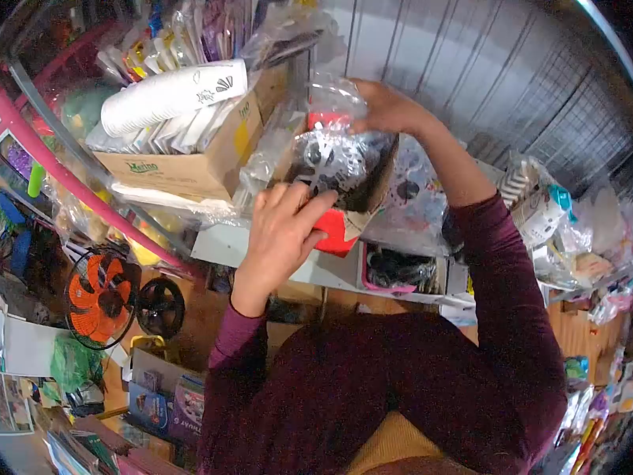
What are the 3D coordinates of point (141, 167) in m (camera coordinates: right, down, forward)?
(-0.277, -0.113, 0.302)

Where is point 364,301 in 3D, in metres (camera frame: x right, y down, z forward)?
(0.294, 0.392, 1.445)

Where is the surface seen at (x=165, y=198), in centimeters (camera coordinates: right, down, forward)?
(-29.0, -7.6, 39.8)

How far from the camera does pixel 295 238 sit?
26.0cm

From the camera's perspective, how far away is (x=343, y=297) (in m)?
1.503

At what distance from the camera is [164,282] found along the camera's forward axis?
4.415 feet

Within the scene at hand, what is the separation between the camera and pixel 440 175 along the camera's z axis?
29.0cm

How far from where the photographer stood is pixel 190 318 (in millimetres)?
1320

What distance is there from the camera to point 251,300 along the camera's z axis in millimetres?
291

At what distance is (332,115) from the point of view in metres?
0.322

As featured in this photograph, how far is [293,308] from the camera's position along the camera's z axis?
105.1 centimetres

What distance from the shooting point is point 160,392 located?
634 millimetres

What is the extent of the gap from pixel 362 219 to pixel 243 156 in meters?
0.228

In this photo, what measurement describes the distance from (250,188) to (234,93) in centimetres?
16.8
